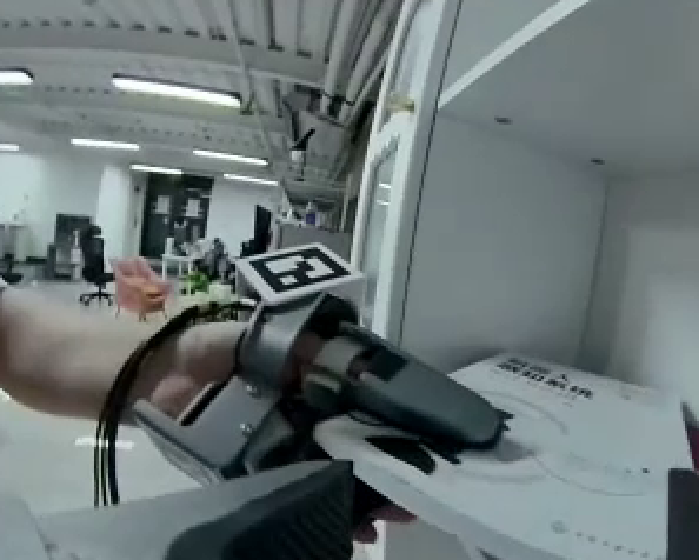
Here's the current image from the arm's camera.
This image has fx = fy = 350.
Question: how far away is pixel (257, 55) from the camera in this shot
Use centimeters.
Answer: 304.6 cm

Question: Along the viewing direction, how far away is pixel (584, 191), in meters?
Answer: 0.355 m

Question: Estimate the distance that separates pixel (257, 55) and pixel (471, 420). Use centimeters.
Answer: 363.0 cm

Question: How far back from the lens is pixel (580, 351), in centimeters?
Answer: 37.8 cm

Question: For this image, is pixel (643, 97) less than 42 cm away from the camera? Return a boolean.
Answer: true

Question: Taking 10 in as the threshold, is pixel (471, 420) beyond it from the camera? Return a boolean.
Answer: false

